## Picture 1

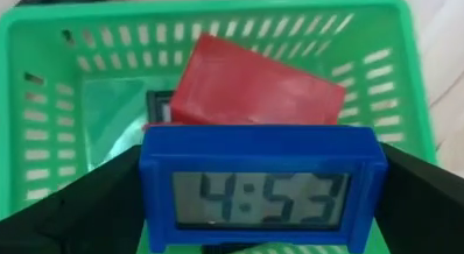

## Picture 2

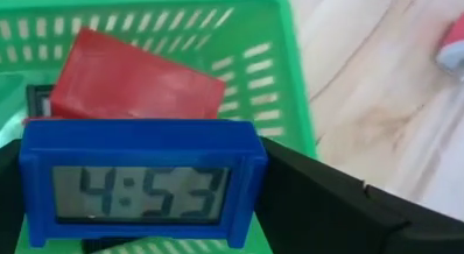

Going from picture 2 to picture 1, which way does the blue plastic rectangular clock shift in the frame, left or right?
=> right
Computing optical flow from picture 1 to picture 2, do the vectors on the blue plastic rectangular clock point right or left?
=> left
